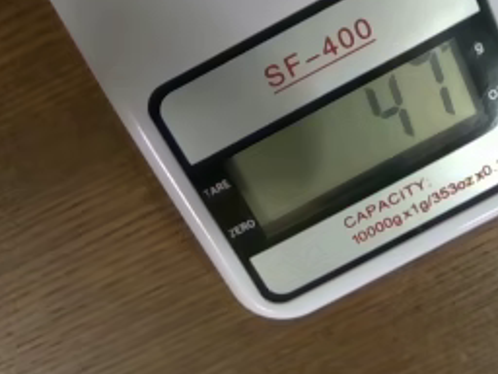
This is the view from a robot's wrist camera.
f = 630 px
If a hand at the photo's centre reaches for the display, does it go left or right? right
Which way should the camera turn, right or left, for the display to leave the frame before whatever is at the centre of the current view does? left
